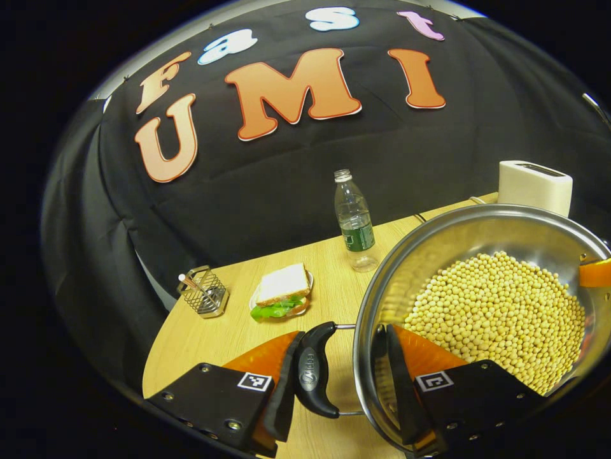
Range to the steel pot at (x=487, y=217)? Round it. 0.14 metres
Estimate the distance that separates the surface at (x=278, y=325) and the steel pot at (x=487, y=217). Round it. 0.37 metres
camera to the surface at (x=233, y=249) distance pls
Round it. 0.73 metres
distance camera the surface at (x=443, y=367)
Round it. 0.06 metres
The surface at (x=289, y=291) closer than 0.17 metres to the lens? Write 1 for yes and 0 for no. 0
How much distance separates the camera from the surface at (x=278, y=325)? Round it. 0.33 metres
Could you estimate how far the surface at (x=342, y=292) is from the camera? Round it. 0.37 metres
Between the surface at (x=289, y=291) and the surface at (x=342, y=292), how far is it? Round it. 0.10 metres
